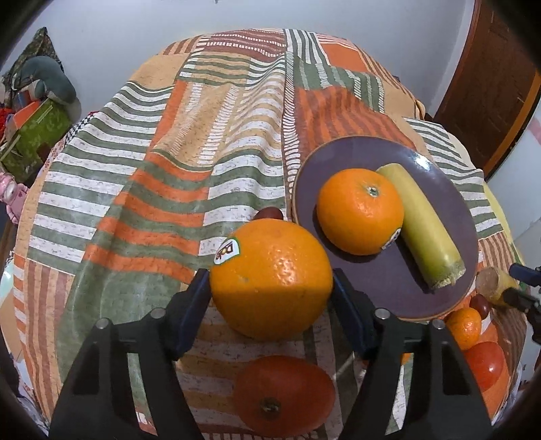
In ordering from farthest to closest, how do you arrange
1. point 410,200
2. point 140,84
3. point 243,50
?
point 243,50 → point 140,84 → point 410,200

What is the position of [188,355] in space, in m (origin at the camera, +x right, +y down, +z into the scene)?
(-0.048, 0.080, 0.095)

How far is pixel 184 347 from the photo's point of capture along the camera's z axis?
0.064 metres

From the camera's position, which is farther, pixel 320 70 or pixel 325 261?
pixel 320 70

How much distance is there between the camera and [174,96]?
0.249 meters

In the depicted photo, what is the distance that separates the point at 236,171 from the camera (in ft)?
0.554

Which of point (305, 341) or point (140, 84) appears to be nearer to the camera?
point (305, 341)

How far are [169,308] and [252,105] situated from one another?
0.745ft

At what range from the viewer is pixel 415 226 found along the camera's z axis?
0.429 feet

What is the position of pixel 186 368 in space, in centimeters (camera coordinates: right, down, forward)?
(-4.9, 8.8, 9.0)

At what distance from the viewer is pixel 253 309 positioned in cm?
8.8

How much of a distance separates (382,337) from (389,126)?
29.6cm

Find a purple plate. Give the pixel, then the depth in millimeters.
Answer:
[436, 189], 175 millimeters

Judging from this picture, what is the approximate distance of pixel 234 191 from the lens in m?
0.160

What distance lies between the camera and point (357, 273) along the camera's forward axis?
0.433 ft

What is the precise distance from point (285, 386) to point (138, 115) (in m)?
0.326

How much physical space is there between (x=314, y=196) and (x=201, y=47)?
395 mm

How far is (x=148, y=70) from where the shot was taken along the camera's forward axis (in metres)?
0.254
